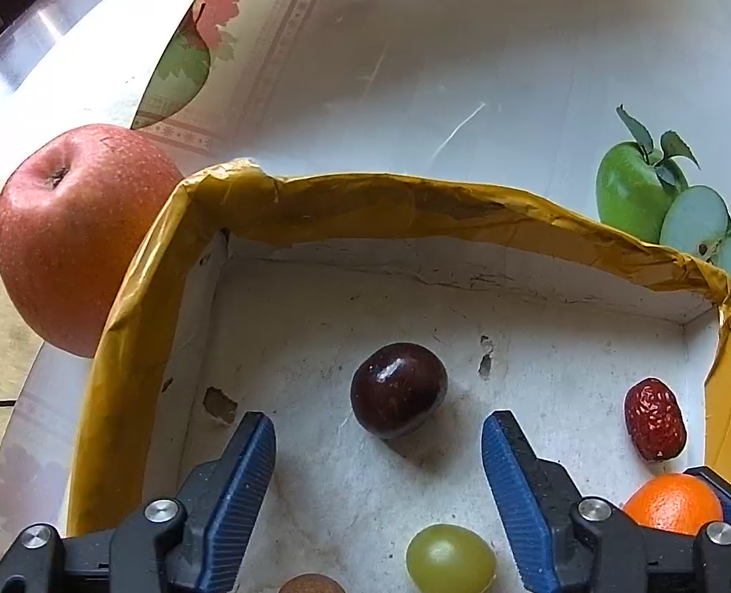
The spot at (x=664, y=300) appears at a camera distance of 5.4 in.
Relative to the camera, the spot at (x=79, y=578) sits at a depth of 2.4 in.
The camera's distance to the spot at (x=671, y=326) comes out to 5.7 in.
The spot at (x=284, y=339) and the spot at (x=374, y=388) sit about 1.5 in from each other.
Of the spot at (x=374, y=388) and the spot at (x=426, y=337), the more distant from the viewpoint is the spot at (x=426, y=337).
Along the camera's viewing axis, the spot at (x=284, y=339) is 5.5 in out.
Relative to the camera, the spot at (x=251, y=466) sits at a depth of 3.9 in.
